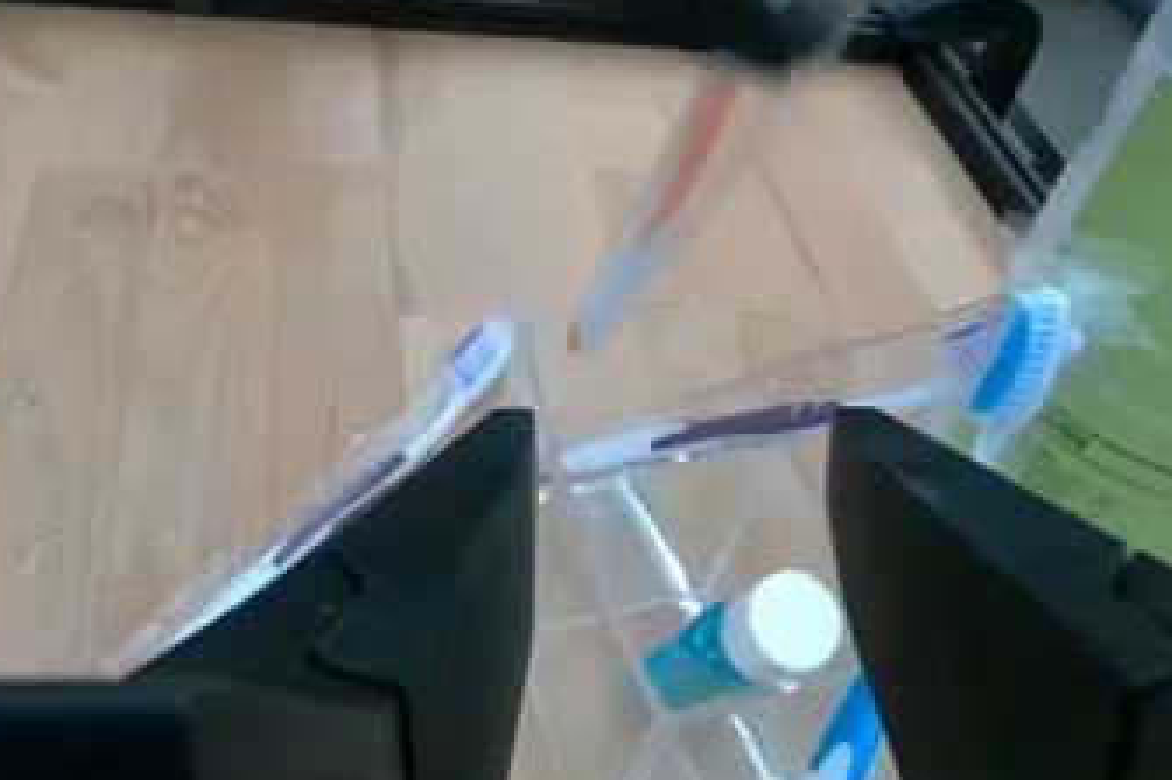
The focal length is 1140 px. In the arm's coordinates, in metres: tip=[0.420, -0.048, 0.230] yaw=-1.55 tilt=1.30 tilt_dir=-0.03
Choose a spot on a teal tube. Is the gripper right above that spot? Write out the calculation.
Teal tube: pixel (715, 648)
Where the gripper would land: below the picture
Offset right in the picture ≈ 0.057 m
Offset up in the picture ≈ 0.102 m
Picture right, in the arm's axes = (cos(yaw), sin(yaw)) = (cos(-1.55), sin(-1.55)) = (0.021, -1.000)
Picture up, in the arm's axes = (-sin(yaw), cos(yaw)) = (1.000, 0.021)
Move = offset right × picture right + offset up × picture up = 0.057 × (0.021, -1.000) + 0.102 × (1.000, 0.021) = (0.103, -0.055) m
Target = tip + move = (0.420, -0.048) + (0.103, -0.055) = (0.523, -0.103) m
Distance to move = √(0.103² + (-0.055)²) = 0.117 m
Lined up (within 0.02 m)? 0.117 ≥ 0.02, so no
